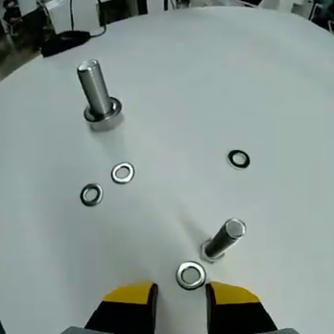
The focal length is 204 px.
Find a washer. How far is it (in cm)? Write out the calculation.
Position in the image: (190, 274)
Edge pixels: (175, 275), (206, 275)
Apparent size = 206 - 175 = 31 px
Real size ≈ 2.0 cm
Distance = focal length × real size / apparent size = 204 × 2.0 / 31 = 13.2 cm
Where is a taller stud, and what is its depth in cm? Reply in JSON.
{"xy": [97, 88], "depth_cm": 14.0}
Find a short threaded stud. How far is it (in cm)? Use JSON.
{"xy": [223, 239], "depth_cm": 8.4}
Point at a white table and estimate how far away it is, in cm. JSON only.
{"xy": [313, 110], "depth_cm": 19.8}
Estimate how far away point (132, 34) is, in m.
0.290
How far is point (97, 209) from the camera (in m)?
0.145
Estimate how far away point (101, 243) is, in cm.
13.5
